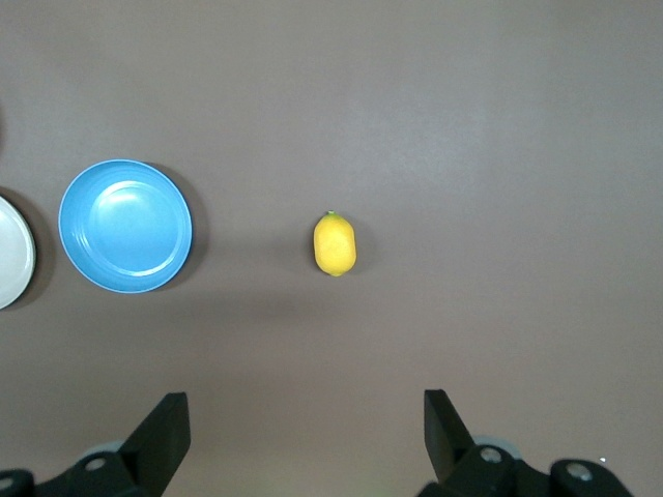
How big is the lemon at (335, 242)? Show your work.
Actual span ≈ 8.8 cm
Edge pixels: (335, 212), (335, 275)
Apparent span = 275 - 212 = 63 px
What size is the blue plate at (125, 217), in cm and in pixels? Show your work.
Actual span ≈ 19.7 cm
Edge pixels: (125, 159), (125, 292)
Apparent span = 292 - 159 = 133 px
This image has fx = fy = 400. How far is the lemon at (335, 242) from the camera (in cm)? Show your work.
Depth = focal length * actual span / apparent span = 400 * 8.8 / 63 = 55.9 cm
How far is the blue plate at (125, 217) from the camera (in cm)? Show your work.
Depth = focal length * actual span / apparent span = 400 * 19.7 / 133 = 59.2 cm
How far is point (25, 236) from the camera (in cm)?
59.6
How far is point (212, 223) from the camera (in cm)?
60.6
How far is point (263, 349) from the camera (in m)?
0.635
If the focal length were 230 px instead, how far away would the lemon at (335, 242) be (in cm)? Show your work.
Depth = focal length * actual span / apparent span = 230 * 8.8 / 63 = 32.1 cm
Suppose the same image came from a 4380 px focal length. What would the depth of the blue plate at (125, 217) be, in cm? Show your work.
Depth = focal length * actual span / apparent span = 4380 * 19.7 / 133 = 648.8 cm
